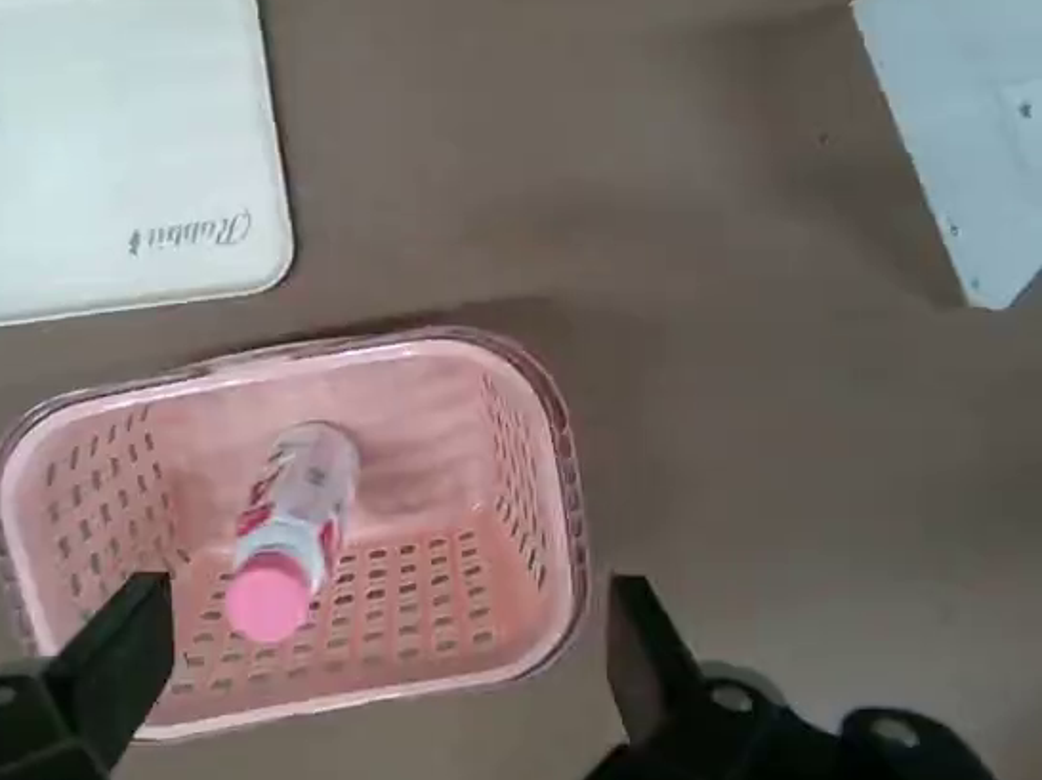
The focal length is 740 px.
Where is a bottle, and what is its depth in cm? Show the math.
Pixel: (289, 527)
Opposite edges: (242, 513), (339, 552)
Size in pixels = sqrt((339 - 242)^2 + (552 - 513)^2) = 105 px
Physical size: about 5.6 cm
Distance = focal length * physical size / size in pixels = 740 * 5.6 / 105 = 39.5 cm
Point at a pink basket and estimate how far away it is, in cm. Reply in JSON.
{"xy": [455, 592], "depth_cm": 47.5}
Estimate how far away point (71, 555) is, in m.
0.414
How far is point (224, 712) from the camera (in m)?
0.405
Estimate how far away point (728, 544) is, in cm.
57.3
